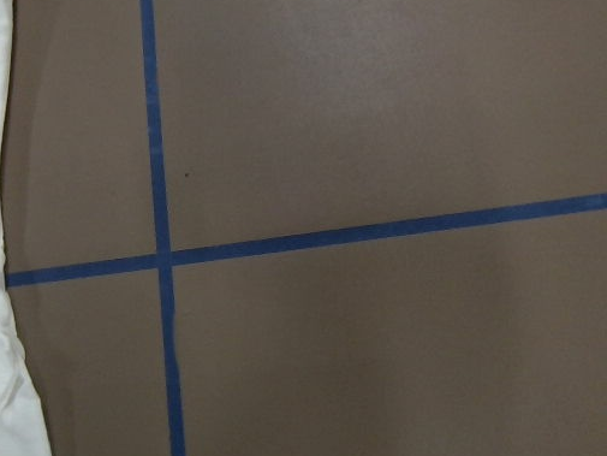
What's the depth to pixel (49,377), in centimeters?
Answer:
About 37.2 cm from the camera.
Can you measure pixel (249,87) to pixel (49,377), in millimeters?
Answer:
That's roughly 242 mm.
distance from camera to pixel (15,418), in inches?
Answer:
Looks like 14.3 in.
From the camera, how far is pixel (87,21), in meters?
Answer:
0.411 m, roughly.
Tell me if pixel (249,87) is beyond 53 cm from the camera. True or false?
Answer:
false
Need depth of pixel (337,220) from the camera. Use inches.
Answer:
The depth is 14.6 in.
